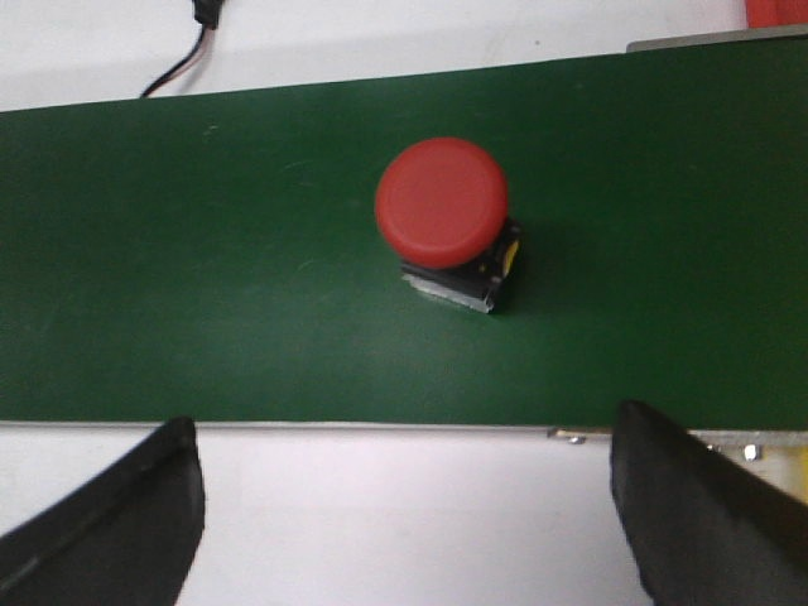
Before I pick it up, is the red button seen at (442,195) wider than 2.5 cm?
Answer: yes
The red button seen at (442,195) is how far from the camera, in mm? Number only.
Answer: 173
